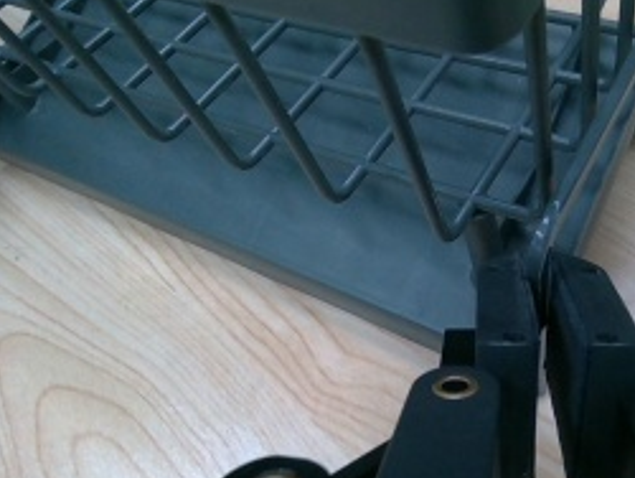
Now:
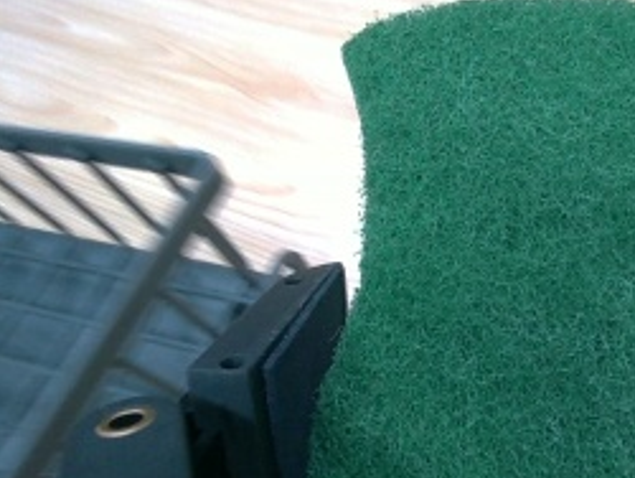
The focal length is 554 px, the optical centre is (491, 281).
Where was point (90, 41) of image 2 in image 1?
out of view
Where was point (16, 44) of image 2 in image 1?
out of view
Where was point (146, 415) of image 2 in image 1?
on the gripper
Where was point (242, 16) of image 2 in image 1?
out of view
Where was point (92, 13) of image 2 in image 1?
out of view
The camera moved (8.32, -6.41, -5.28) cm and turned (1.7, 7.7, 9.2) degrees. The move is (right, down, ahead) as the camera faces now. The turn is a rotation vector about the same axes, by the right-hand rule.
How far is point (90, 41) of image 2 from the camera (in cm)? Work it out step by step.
Match in image 1: out of view, so can't triangulate
Estimated depth: about 35.6 cm
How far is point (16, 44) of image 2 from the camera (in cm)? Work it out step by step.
Match in image 1: out of view, so can't triangulate
Estimated depth: about 36.1 cm
